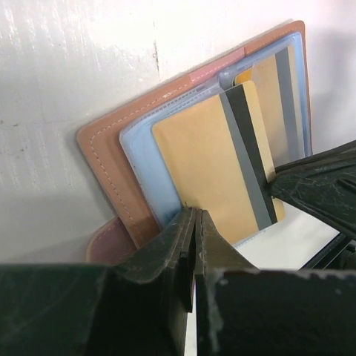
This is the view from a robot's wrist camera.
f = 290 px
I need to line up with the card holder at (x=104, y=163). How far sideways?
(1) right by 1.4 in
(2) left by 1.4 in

2

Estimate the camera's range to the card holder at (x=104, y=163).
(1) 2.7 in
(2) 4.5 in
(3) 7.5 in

2

